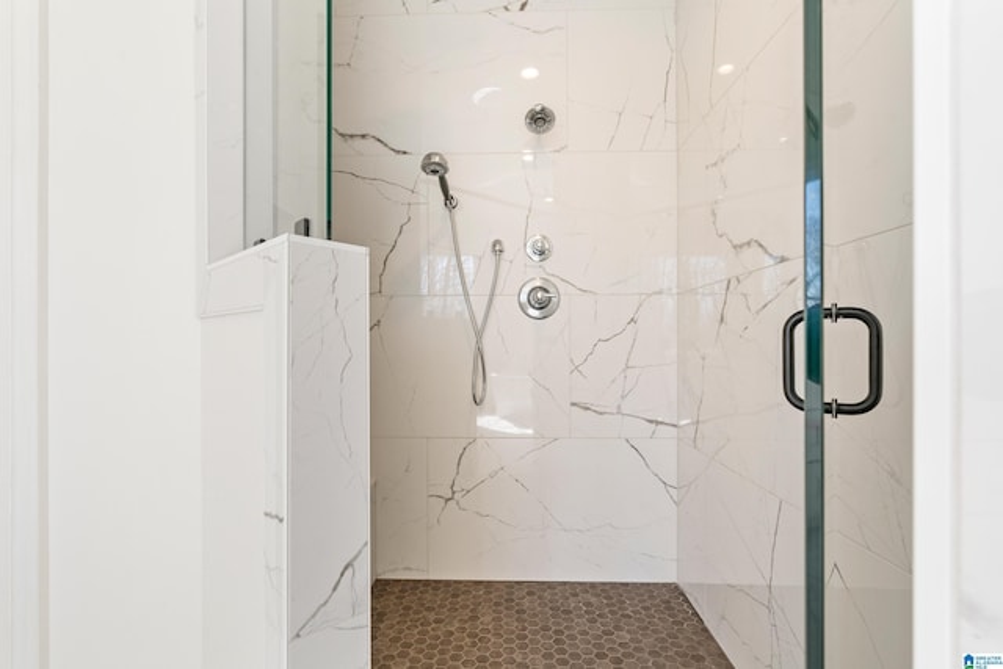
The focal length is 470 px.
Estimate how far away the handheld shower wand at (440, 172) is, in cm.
163.5
